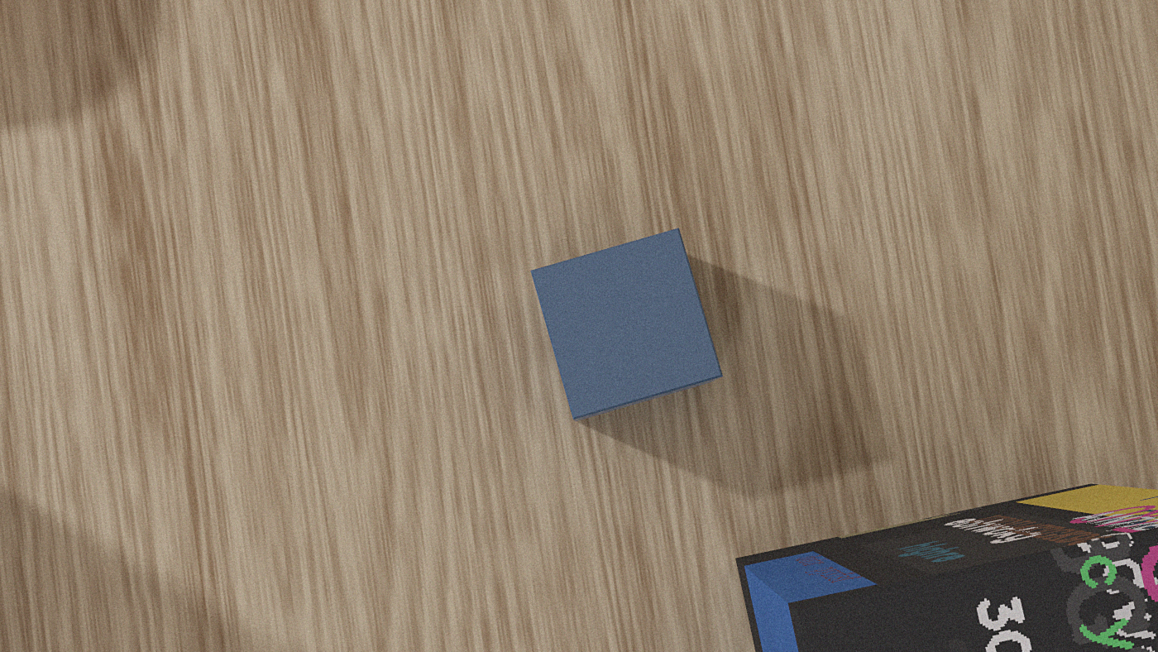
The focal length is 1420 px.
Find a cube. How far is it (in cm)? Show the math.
Location: (626, 324)
Endpoints: (605, 249), (648, 400)
Apparent span = sqrt((648 - 605)**2 + (400 - 249)**2) = 157 px
Actual span ~ 2.6 cm
Distance from the camera = focal length * actual span / apparent span = 1420 * 2.6 / 157 = 23.5 cm
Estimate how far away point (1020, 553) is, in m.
0.192
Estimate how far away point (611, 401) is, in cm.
23.9
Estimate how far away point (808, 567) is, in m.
0.225
